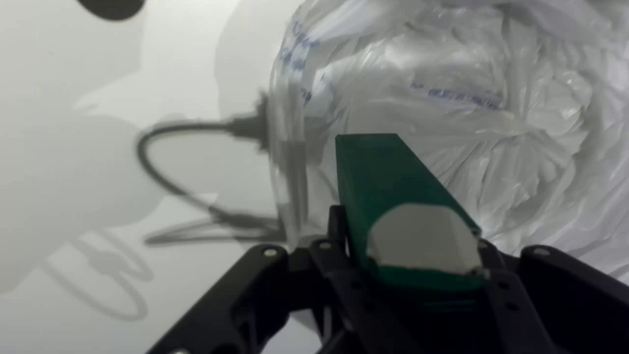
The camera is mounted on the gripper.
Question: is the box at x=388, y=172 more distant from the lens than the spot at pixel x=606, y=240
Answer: No.

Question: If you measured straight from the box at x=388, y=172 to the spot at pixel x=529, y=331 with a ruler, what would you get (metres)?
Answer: Approximately 0.09 m.

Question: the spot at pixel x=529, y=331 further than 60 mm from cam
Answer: Yes.

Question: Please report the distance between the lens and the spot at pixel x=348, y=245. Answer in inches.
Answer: Approximately 6 in.

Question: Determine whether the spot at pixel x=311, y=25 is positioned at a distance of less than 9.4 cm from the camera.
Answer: No.

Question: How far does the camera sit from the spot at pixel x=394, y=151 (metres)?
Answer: Approximately 0.18 m.

